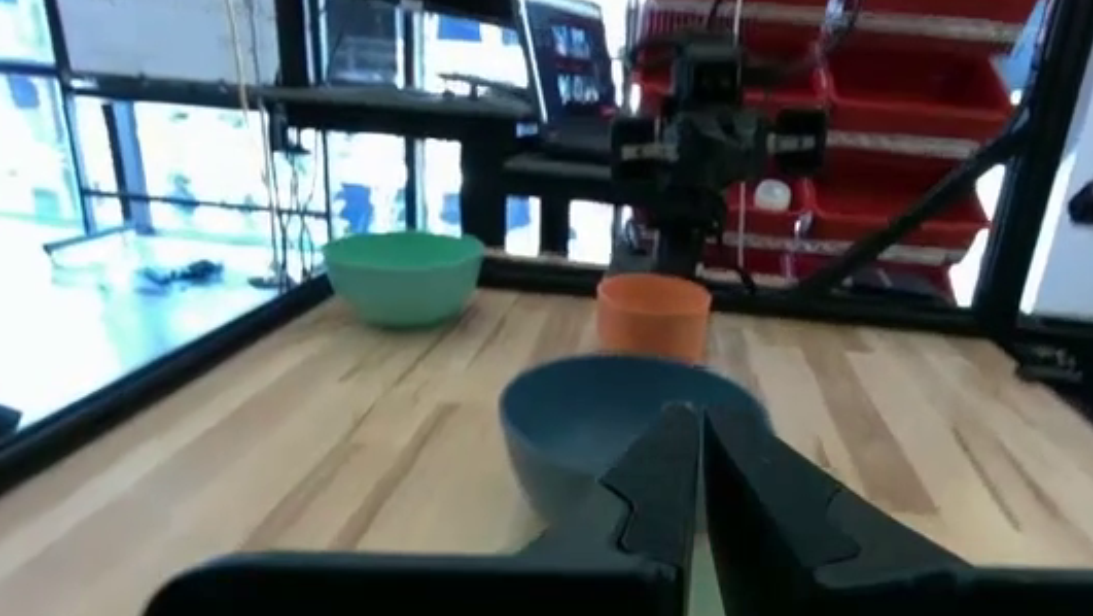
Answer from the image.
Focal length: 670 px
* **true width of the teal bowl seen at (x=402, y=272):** 131 millimetres
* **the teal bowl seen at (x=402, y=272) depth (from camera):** 595 millimetres
